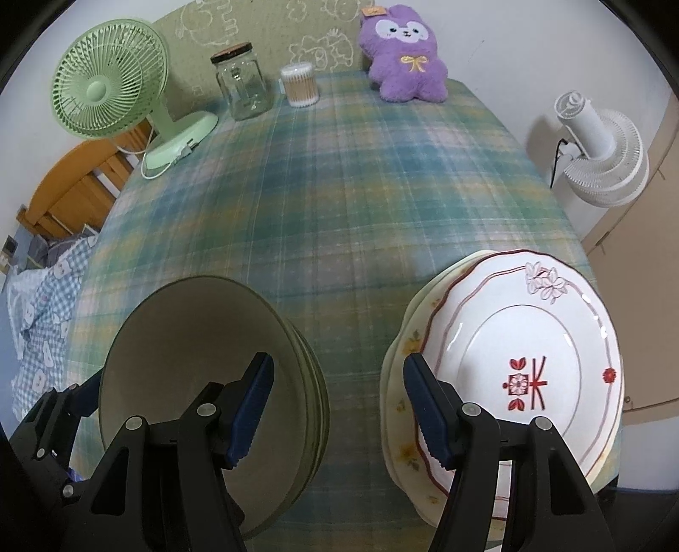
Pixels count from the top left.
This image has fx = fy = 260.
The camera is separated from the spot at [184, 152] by 33.7 centimeters.
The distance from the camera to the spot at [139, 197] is 32.2 centimeters.
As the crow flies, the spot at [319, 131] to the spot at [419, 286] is 25.7 centimeters.
